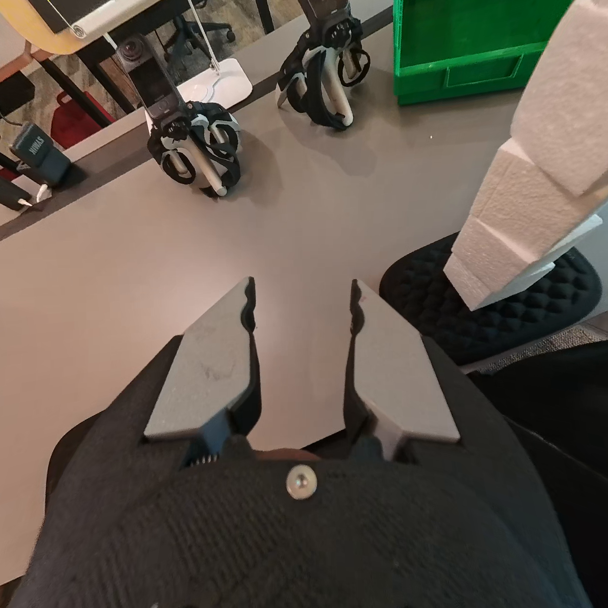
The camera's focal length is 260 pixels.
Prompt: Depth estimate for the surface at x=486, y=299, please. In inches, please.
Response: 8 inches

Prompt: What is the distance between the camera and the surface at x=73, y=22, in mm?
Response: 369 millimetres

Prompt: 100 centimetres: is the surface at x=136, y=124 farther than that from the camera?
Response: no

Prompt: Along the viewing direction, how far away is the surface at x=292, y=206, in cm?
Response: 37 centimetres

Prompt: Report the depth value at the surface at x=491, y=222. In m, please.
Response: 0.16 metres

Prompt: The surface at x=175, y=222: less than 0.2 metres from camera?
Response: no

